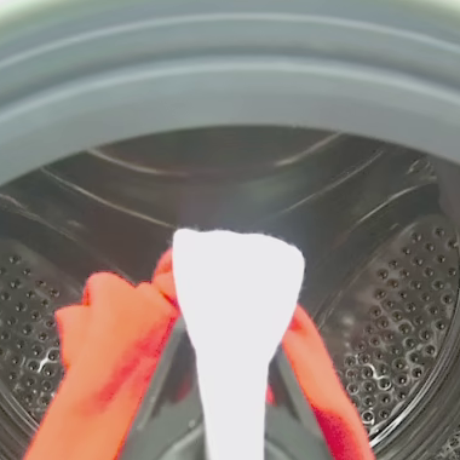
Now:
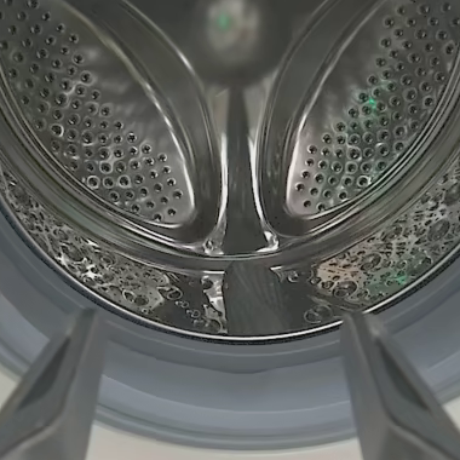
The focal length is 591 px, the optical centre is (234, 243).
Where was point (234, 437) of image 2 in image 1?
out of view
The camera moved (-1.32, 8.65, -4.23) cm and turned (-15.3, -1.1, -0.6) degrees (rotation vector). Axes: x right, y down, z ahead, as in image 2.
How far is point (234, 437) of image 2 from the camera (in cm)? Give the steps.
Same point in image 1: out of view, so can't triangulate
Depth ≈ 30.2 cm
